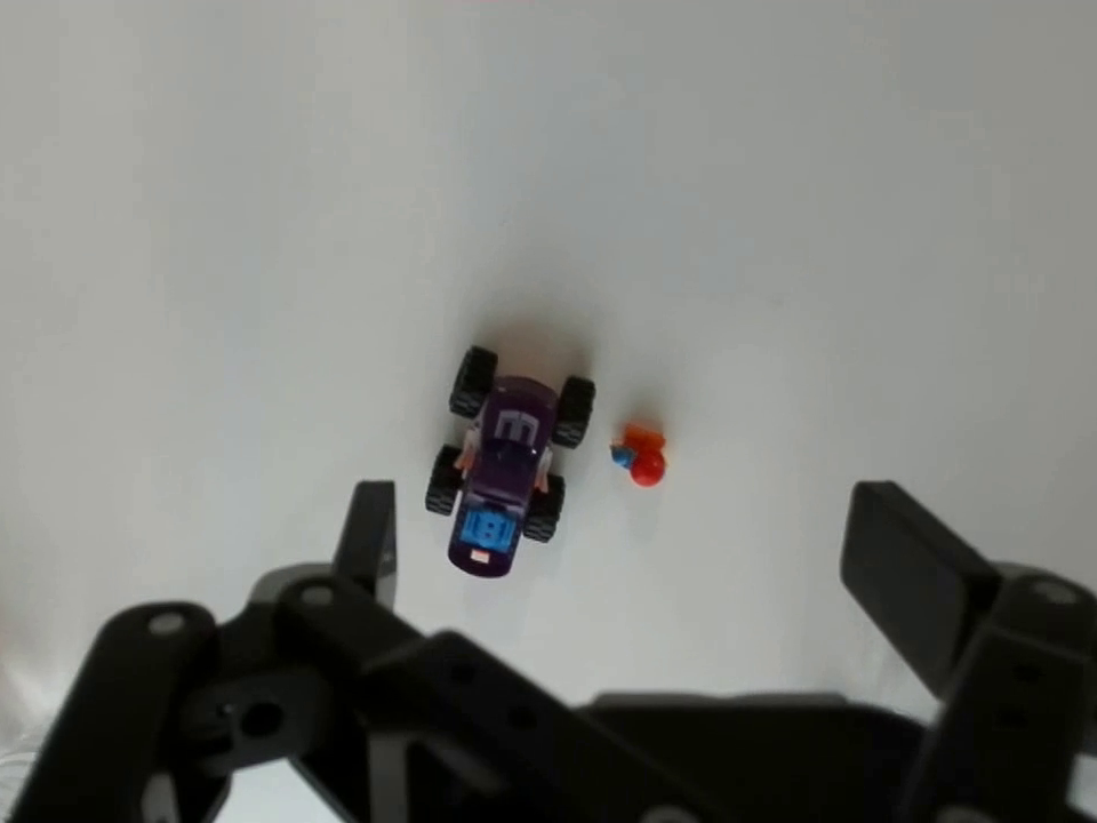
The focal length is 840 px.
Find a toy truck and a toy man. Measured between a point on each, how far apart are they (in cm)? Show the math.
Toy truck: pixel (519, 440), depth ≈ 30.7 cm
Toy man: pixel (642, 457), depth ≈ 33.7 cm
Offset across the image ≈ 5.2 cm
Depth offset = 33.7 − 30.7 = 3.0 cm
Straight-line distance = √(offset across the image² + depth offset²) = √(5.2² + 3.0²) = 6.0 cm
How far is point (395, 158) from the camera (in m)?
0.326
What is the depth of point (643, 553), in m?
0.359
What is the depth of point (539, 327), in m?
0.338
